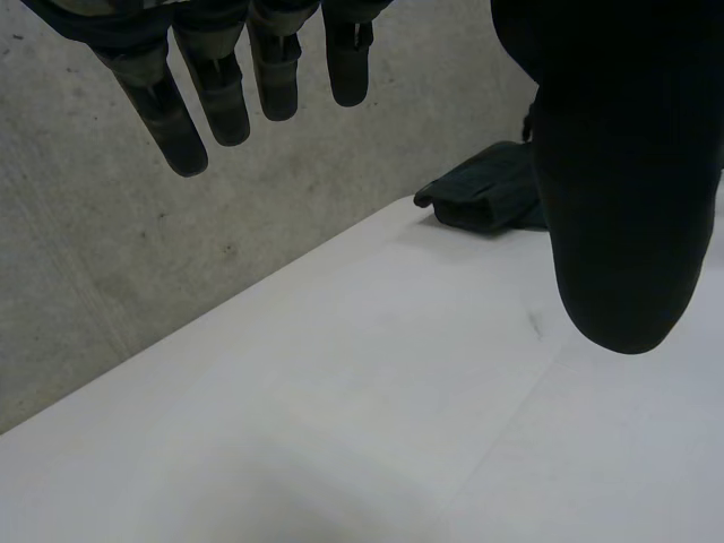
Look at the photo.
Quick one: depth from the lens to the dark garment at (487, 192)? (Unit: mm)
Close to 598 millimetres.
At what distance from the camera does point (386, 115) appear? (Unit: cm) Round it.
Roughly 96 centimetres.
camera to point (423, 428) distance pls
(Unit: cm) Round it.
Approximately 33 centimetres.
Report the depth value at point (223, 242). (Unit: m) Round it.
That's 0.73 metres.
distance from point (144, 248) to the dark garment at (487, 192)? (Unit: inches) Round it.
Around 20 inches.
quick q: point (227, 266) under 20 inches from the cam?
No
